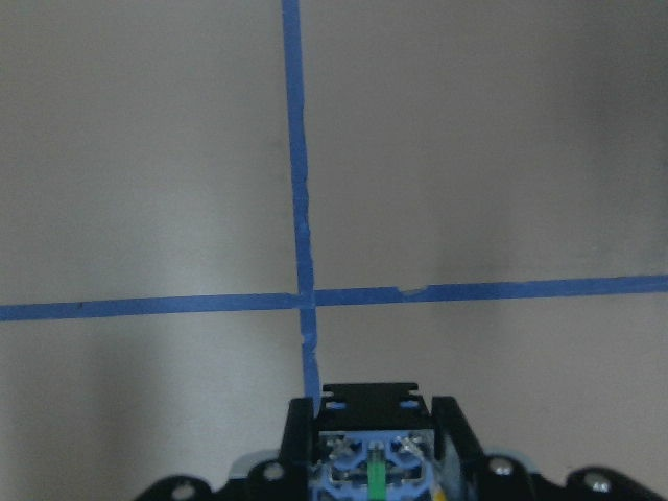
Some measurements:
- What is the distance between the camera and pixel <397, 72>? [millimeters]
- about 273 millimeters
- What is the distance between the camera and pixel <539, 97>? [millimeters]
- about 270 millimeters
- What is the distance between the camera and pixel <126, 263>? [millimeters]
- about 291 millimeters
